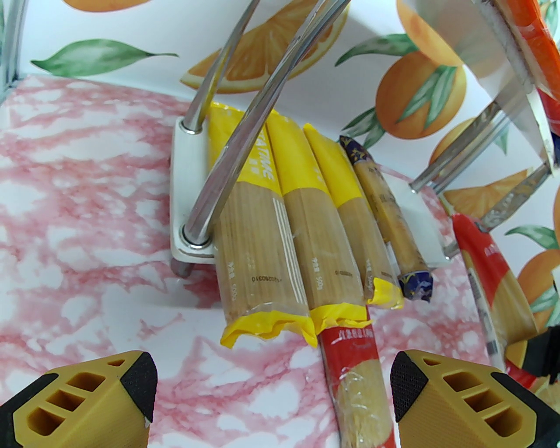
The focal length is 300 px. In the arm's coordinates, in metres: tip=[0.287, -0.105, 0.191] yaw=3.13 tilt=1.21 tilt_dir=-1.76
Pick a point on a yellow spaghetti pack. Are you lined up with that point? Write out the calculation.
Yellow spaghetti pack: at (257, 269)
Spot straight below the gripper: (168, 398)
Gap right in the image ≈ 0.041 m
Gap up in the image ≈ 0.096 m
Image right, in the arm's axes = (cos(yaw), sin(yaw)) = (cos(3.13), sin(3.13)) = (-1.000, 0.012)
Image up, in the arm's axes = (-sin(yaw), cos(yaw)) = (-0.012, -1.000)
Move = gap right × image right + gap up × image up = 0.041 × (-1.000, 0.012) + 0.096 × (-0.012, -1.000) = (-0.042, -0.096) m
Target = tip + move = (0.287, -0.105) + (-0.042, -0.096) = (0.245, -0.201) m
Length of the move = √((-0.042)² + (-0.096)²) = 0.105 m
Lined up (within 0.02 m)? 0.105 ≥ 0.02, so no
